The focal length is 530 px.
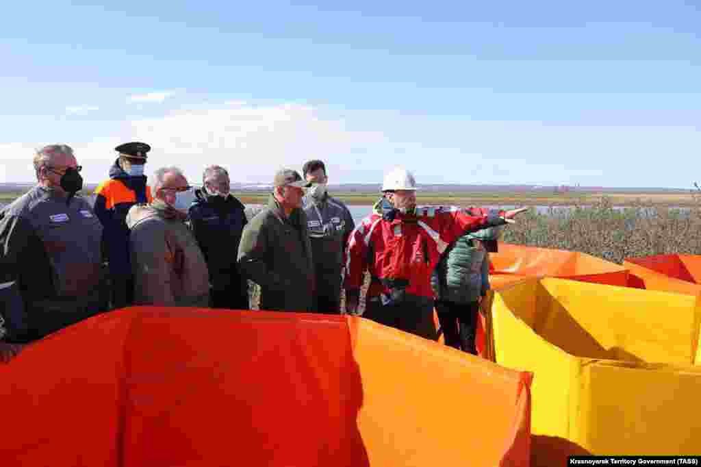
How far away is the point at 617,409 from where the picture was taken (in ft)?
9.28

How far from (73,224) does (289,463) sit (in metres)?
1.95

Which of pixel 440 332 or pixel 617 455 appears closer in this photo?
pixel 617 455

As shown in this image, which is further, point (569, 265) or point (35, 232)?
point (569, 265)

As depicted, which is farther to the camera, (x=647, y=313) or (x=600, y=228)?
(x=600, y=228)

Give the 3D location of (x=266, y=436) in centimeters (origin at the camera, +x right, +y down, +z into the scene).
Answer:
(-50, 121, 318)

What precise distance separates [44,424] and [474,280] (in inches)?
154

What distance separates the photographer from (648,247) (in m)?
14.4

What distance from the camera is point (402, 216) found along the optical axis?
4492mm

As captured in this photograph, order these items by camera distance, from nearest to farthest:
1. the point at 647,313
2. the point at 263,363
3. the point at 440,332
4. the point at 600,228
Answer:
the point at 263,363
the point at 647,313
the point at 440,332
the point at 600,228

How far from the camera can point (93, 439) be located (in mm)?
2979

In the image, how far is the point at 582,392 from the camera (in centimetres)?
293

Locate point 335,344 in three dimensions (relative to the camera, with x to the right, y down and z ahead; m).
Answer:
(-0.09, 0.68, 3.27)

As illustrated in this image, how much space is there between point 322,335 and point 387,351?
1.49 feet

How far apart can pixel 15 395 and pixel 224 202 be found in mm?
2402

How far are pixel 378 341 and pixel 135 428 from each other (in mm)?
1507

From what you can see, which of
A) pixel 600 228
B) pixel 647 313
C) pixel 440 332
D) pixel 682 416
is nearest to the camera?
pixel 682 416

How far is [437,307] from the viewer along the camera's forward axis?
5.59m

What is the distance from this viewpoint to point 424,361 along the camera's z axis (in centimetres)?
282

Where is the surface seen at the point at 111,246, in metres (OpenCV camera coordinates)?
(-1.64, 0.09, 3.64)

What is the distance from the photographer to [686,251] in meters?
14.1

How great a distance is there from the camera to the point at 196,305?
3723mm

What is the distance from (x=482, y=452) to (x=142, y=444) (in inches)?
76.4
